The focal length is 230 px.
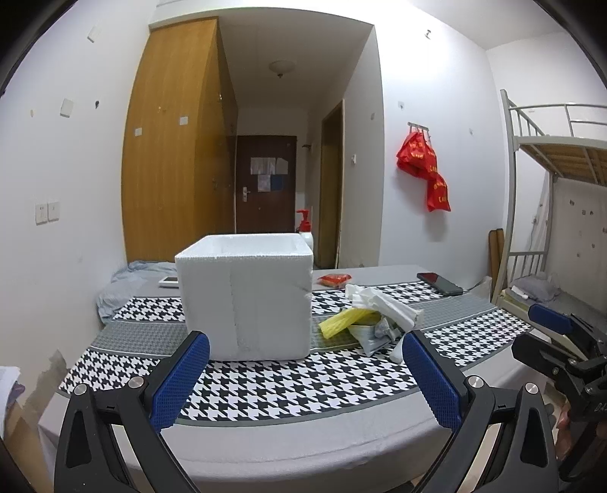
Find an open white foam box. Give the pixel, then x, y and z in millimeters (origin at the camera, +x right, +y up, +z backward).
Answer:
[247,299], at (-74, -45, -287)

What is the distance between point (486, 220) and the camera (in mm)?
1752

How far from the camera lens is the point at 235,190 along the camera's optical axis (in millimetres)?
3733

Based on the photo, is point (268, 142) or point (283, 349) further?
point (268, 142)

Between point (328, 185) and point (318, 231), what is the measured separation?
636 millimetres

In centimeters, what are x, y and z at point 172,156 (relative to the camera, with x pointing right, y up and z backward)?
(-87.9, 70.9, -124.4)

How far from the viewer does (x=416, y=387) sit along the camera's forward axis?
258mm

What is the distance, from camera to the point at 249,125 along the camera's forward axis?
3455 mm

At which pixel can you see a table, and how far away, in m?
[304, 432], 0.203 m

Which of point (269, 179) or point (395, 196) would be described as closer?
point (395, 196)

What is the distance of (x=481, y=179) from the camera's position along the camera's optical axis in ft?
5.305

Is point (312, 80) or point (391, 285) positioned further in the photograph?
point (312, 80)

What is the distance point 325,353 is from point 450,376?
29.7cm

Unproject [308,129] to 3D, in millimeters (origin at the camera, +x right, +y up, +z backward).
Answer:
(55, 2317, -3536)

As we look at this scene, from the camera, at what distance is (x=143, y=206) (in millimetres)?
1291

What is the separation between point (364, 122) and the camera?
1.639m

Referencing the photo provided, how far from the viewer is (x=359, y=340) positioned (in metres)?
0.348

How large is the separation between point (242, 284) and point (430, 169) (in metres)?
1.601

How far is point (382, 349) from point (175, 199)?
150.2 cm
